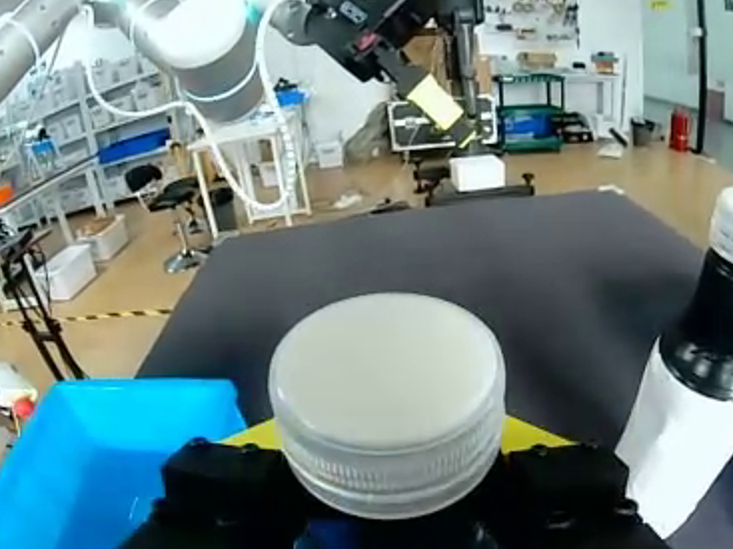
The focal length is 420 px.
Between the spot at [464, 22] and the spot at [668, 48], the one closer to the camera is the spot at [464, 22].
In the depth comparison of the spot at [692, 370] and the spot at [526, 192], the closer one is the spot at [692, 370].
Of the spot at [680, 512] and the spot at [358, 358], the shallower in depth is the spot at [358, 358].
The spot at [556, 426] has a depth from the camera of 0.270 metres.
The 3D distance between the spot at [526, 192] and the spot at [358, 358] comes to 2.546 metres.
